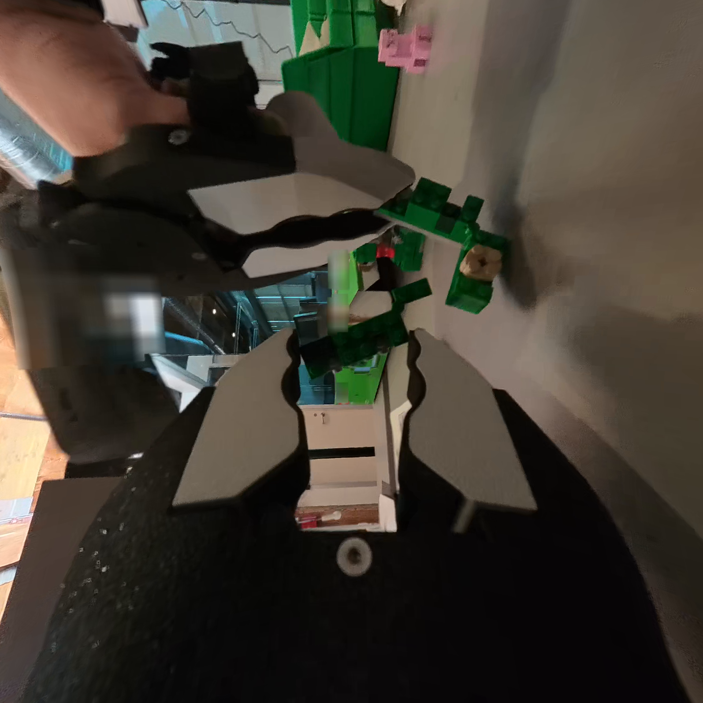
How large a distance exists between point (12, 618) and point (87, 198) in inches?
27.68

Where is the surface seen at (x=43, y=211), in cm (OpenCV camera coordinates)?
(-10.7, -4.9, 10.3)

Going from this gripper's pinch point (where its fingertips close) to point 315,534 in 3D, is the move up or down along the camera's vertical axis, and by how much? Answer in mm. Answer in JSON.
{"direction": "down", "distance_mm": 41}

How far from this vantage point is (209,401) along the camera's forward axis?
0.09 meters

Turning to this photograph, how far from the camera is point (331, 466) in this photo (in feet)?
12.06

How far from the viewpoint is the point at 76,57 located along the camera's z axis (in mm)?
109

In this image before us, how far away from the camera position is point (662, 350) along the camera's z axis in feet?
0.24

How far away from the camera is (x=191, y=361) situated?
3783mm

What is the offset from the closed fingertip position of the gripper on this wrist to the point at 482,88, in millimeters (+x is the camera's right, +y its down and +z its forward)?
(69, -130, 11)

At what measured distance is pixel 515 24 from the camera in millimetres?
127

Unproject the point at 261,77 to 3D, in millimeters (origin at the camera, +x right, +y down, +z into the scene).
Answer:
(-1047, -3183, 3421)

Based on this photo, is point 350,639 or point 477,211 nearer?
point 350,639

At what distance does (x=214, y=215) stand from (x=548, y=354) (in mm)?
141

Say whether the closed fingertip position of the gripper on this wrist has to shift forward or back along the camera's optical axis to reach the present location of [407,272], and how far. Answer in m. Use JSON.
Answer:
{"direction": "forward", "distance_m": 0.168}

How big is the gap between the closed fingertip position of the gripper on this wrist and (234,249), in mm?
77

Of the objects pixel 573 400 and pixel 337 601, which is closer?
pixel 337 601

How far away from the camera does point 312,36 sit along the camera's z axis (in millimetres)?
384

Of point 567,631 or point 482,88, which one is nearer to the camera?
point 567,631

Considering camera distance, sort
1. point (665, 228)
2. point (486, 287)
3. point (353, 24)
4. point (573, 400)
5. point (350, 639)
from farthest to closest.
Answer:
point (353, 24), point (486, 287), point (573, 400), point (665, 228), point (350, 639)

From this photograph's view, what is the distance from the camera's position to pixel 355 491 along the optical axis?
139.85 inches

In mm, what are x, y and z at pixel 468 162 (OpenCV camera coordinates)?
(68, -109, 171)

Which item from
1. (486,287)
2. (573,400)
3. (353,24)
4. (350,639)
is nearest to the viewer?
(350,639)

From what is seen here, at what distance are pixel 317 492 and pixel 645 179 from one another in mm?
3856

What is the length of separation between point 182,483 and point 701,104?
140 millimetres

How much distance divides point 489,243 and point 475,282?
0.02 m

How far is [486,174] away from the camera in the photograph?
0.15 m

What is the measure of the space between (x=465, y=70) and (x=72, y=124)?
201 mm
